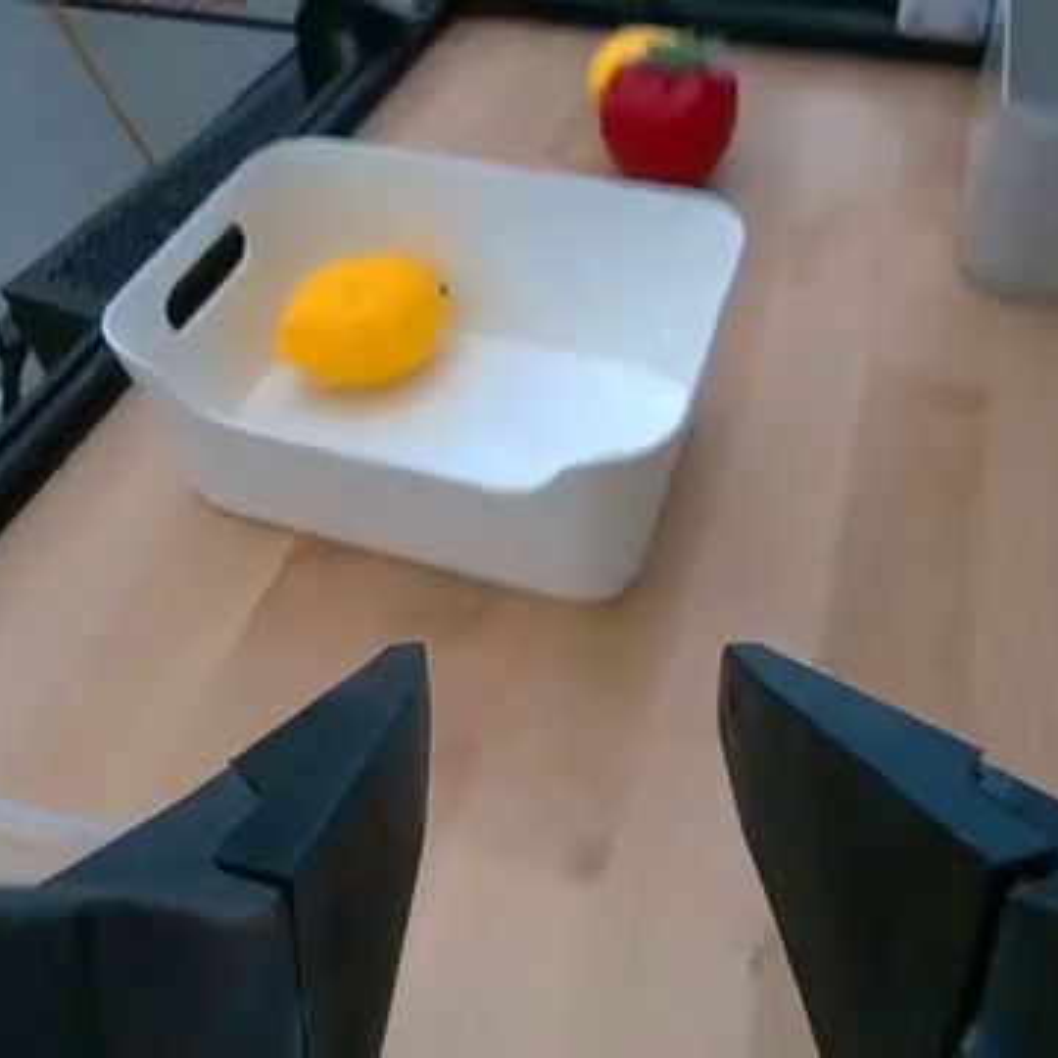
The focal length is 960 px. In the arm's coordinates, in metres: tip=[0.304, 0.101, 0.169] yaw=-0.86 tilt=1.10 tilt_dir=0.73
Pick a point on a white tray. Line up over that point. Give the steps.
White tray: at (633, 295)
Where the gripper would land: below the picture
Offset right in the picture ~ 0.040 m
Offset up in the picture ~ 0.266 m
Picture right, in the arm's axes = (cos(yaw), sin(yaw)) = (cos(-0.86), sin(-0.86)) = (0.652, -0.758)
Picture up, in the arm's axes = (-sin(yaw), cos(yaw)) = (0.758, 0.652)
Move = offset right * picture right + offset up * picture up = 0.040 * (0.652, -0.758) + 0.266 * (0.758, 0.652) = (0.228, 0.143) m
Goal = tip + move = (0.304, 0.101) + (0.228, 0.143) = (0.532, 0.244) m
Length of the move = sqrt(0.228**2 + 0.143**2) = 0.269 m
Already lined up (within 0.02 m)? 0.269 >= 0.02, so no
